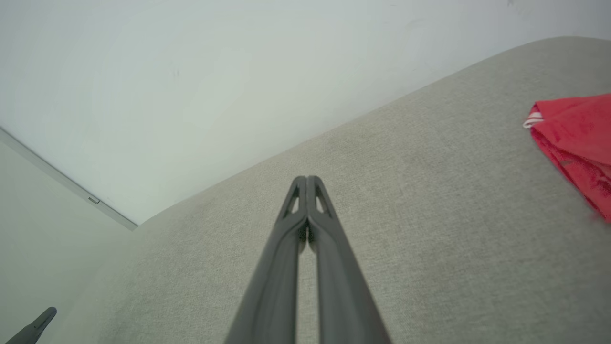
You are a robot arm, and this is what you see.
closer to camera: the spot at pixel <322, 82> or the spot at pixel <109, 174>?

The spot at pixel <322, 82>

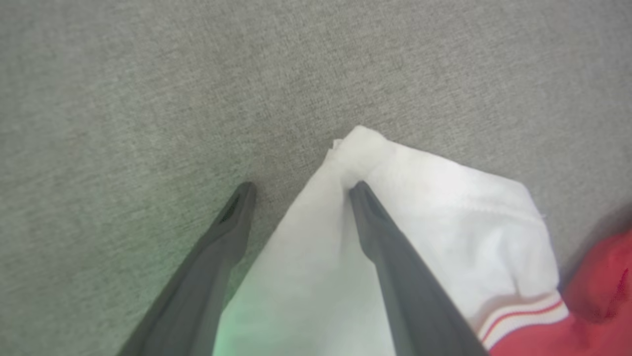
closer to camera: the spot at pixel <411, 251> or the spot at pixel <195, 39>?

The spot at pixel <411, 251>

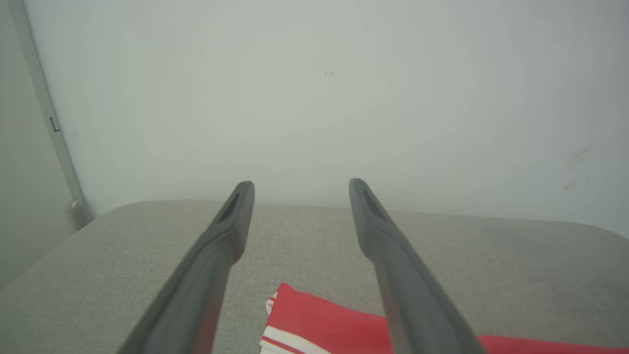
closer to camera: the spot at pixel <525, 297> or the spot at pixel <339, 50>?

The spot at pixel <525, 297>

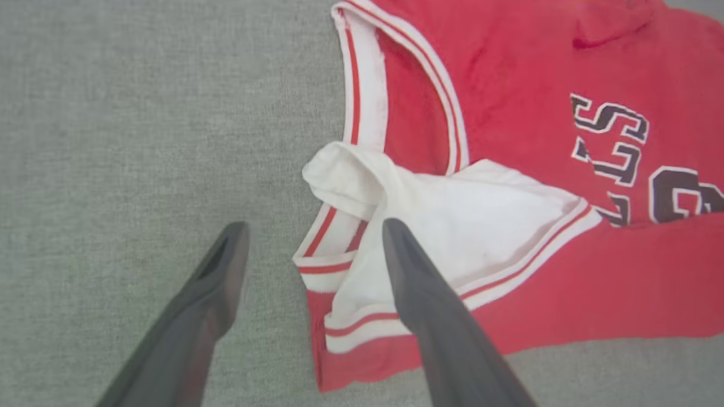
closer to camera: the white sleeve at <478, 218> or the spot at pixel <488, 121>?

The white sleeve at <478, 218>

